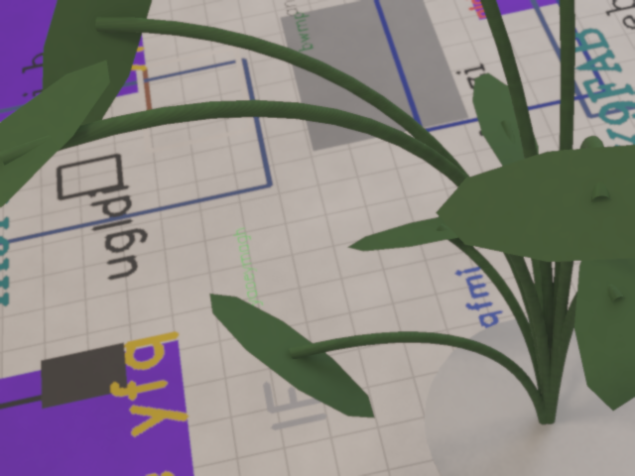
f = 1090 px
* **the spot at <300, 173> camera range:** 0.656 metres
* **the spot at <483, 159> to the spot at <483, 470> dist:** 0.262 metres
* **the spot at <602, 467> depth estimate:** 0.419 metres
